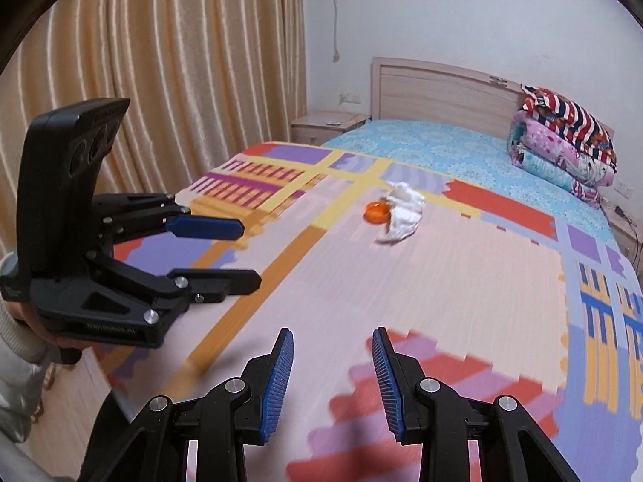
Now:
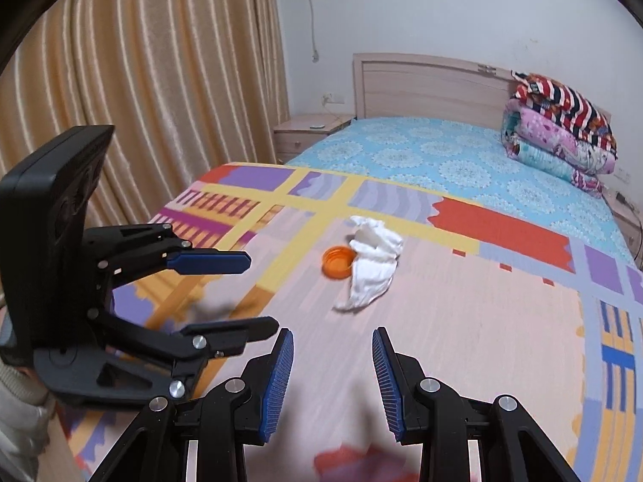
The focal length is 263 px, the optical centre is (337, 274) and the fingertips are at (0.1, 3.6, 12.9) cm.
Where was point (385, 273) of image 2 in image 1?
[413, 218]
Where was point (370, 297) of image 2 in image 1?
[403, 233]
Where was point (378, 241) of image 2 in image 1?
[408, 197]
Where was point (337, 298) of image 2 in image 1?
[377, 235]
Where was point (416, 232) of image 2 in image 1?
[433, 200]
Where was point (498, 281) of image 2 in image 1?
[496, 237]
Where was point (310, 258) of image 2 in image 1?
[353, 210]
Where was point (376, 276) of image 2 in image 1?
[408, 218]
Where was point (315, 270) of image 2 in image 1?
[358, 217]
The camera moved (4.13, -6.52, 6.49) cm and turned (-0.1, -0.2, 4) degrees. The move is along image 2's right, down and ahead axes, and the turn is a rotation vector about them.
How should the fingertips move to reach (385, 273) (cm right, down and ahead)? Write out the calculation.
Match in image 1: (413, 218)
Lens distortion: small
Without the rotation = (413, 218) rotated by (0.1, 0.2, -4) degrees = (410, 212)
Shift in y = 212 - 273 = -61 px
Pixels from centre = 212 - 274 = -62 px
Depth = (focal length * move down - pixels from centre * move ahead) / shift = (263 * (-6.52) - (-62) * 6.49) / (-61) = (-1714.76 - (-402.38)) / (-61) = -1312.38 / (-61) = 21.5 cm
Right of the camera = (x - centre x) * depth / focal length = (385 - 337) * 21.5 / 263 = 3.9 cm
Down from the camera = (y - centre y) * depth / focal length = (273 - 274) * 21.5 / 263 = -0.1 cm
Offset = (right, down, depth) - fingertips = (3.9, -0.1, 21.5) - (0.1, 3.6, 12.9) = (3.8, -3.7, 8.6) cm
Is that point where the fingertips would close? no
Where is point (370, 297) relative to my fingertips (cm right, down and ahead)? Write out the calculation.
Match in image 1: (403, 233)
Lens distortion: small
Without the rotation = (403, 233) rotated by (0.1, 0.2, -4) degrees = (401, 228)
Shift in y = 228 - 297 = -69 px
Pixels from centre = 228 - 274 = -46 px
Depth = (focal length * move down - pixels from centre * move ahead) / shift = (263 * (-6.52) - (-46) * 6.49) / (-69) = (-1714.76 - (-298.54)) / (-69) = -1416.22 / (-69) = 20.5 cm
Right of the camera = (x - centre x) * depth / focal length = (370 - 337) * 20.5 / 263 = 2.6 cm
Down from the camera = (y - centre y) * depth / focal length = (297 - 274) * 20.5 / 263 = 1.8 cm
Offset = (right, down, depth) - fingertips = (2.6, 1.8, 20.5) - (0.1, 3.6, 12.9) = (2.5, -1.8, 7.6) cm
Is that point where the fingertips would close? no
